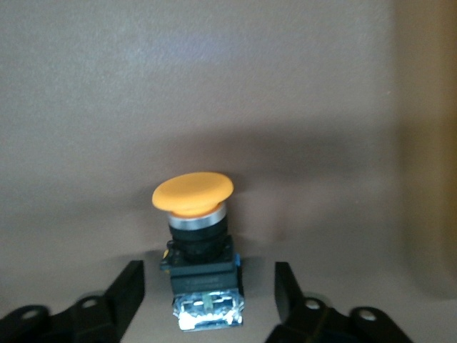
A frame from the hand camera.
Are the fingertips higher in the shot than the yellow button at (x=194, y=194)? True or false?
false

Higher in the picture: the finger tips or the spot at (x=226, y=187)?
the spot at (x=226, y=187)

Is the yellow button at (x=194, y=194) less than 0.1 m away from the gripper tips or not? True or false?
true

